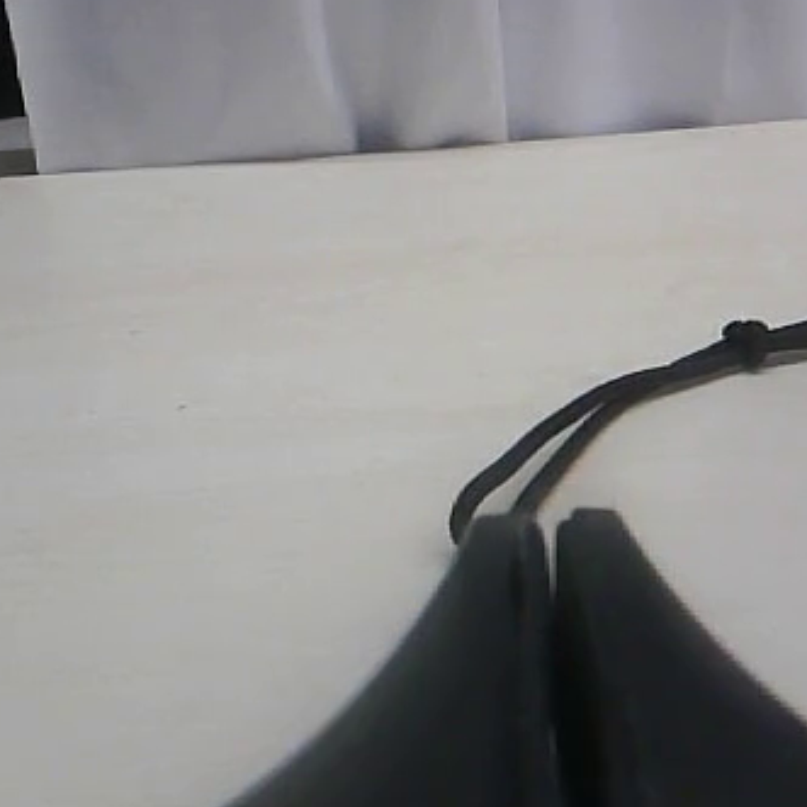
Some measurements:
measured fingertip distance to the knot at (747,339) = 37.9 cm.
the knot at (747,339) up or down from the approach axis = Down.
